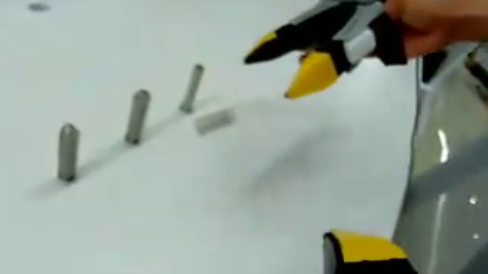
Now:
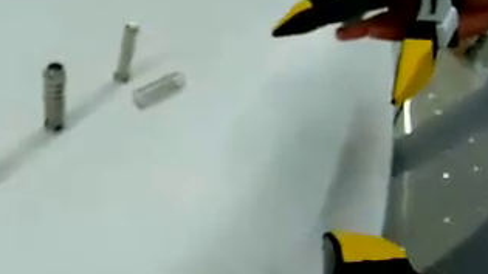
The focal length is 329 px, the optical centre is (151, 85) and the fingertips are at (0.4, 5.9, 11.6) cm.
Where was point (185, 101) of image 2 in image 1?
[238, 132]
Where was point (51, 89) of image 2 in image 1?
[137, 108]
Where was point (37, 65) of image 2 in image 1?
[123, 90]
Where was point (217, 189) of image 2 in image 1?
[261, 209]
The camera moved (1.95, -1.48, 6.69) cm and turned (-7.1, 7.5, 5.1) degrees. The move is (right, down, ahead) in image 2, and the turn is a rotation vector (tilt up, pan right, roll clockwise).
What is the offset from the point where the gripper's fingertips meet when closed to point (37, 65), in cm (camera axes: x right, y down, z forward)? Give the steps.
Same point in image 1: (123, 90)
Lens distortion: too large to triangulate
Depth ≈ 29.0 cm
Right of the camera ≈ -10.4 cm
Down from the camera ≈ -1.8 cm
From the fingertips = (right, down, depth) - fingertips = (-10.4, -1.8, 29.0) - (0.4, 5.9, 11.6) = (-10.8, -7.7, 17.4) cm
Is that point where the fingertips would close? no
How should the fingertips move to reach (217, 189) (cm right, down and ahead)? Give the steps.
Same point in image 1: (261, 209)
Lens distortion: too large to triangulate
Depth ≈ 22.8 cm
Right of the camera ≈ 4.8 cm
Down from the camera ≈ 7.6 cm
From the fingertips = (right, down, depth) - fingertips = (4.8, 7.6, 22.8) - (0.4, 5.9, 11.6) = (4.4, 1.7, 11.2) cm
Is that point where the fingertips would close? no
